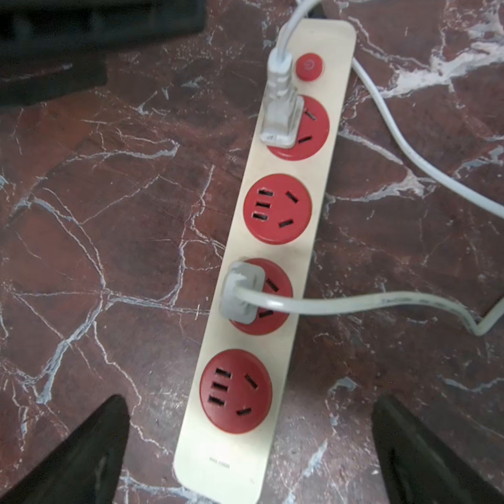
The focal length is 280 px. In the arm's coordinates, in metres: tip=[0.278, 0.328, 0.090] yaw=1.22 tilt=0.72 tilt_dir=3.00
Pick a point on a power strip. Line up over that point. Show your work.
Power strip: pixel (273, 249)
Spot straight below the gripper: (268, 383)
Gap right in the picture ≈ 0.004 m
Gap up in the picture ≈ 0.062 m
Picture right, in the arm's axes = (cos(yaw), sin(yaw)) = (cos(1.22), sin(1.22)) = (0.344, 0.939)
Picture up, in the arm's axes = (-sin(yaw), cos(yaw)) = (-0.939, 0.344)
Move = gap right × picture right + gap up × picture up = 0.004 × (0.344, 0.939) + 0.062 × (-0.939, 0.344) = (-0.057, 0.025) m
Target = tip + move = (0.278, 0.328) + (-0.057, 0.025) = (0.221, 0.353) m
Distance to move = √((-0.057)² + 0.025²) = 0.062 m
Lined up to begin with (within 0.02 m)? 0.062 ≥ 0.02, so no
